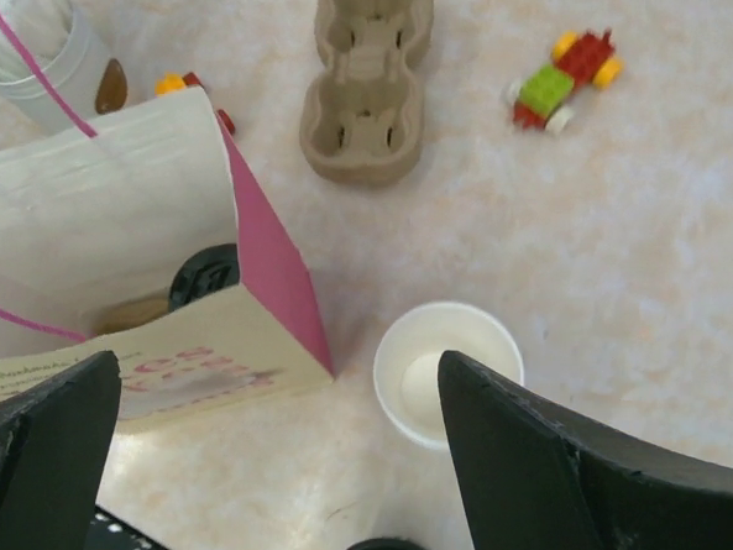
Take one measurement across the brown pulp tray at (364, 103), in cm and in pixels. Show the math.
Actual size ≈ 9.5 cm
Edges: (317, 78), (422, 87)
Size in pixels = √((422 − 317)² + (87 − 78)²) = 105 px
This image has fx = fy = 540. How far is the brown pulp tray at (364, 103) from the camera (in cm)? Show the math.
Distance from the camera = focal length × actual size / size in pixels = 540 × 9.5 / 105 = 48.9 cm
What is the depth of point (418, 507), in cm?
43.9
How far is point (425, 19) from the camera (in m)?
0.480
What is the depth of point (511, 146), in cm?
50.7
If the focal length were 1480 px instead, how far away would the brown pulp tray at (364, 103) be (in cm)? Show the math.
Distance from the camera = focal length × actual size / size in pixels = 1480 × 9.5 / 105 = 133.9 cm
